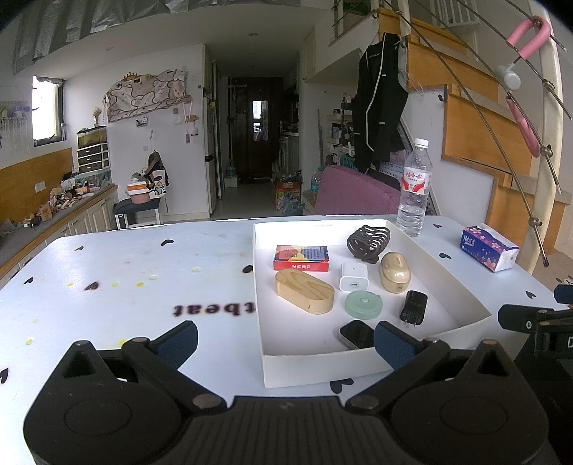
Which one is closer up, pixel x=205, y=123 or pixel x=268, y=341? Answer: pixel x=268, y=341
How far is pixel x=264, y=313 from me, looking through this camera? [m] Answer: 0.34
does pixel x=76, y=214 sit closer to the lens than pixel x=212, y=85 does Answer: Yes.
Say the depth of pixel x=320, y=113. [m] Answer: 2.42
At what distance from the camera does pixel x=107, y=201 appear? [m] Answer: 2.26
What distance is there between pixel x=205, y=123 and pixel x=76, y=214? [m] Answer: 1.56
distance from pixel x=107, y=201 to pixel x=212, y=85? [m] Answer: 1.80
